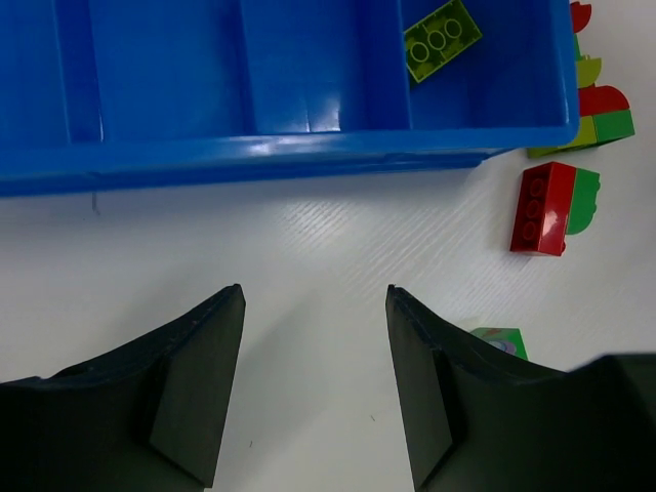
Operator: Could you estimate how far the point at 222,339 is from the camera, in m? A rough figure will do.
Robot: Around 0.13 meters
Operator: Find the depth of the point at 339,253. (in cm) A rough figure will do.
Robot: Around 28 centimeters
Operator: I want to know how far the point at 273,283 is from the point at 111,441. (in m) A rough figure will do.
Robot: Around 0.21 meters
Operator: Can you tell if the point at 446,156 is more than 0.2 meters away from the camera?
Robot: Yes
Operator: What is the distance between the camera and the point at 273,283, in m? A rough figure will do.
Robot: Around 0.27 meters
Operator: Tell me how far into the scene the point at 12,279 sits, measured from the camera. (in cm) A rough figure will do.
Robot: Around 24 centimeters
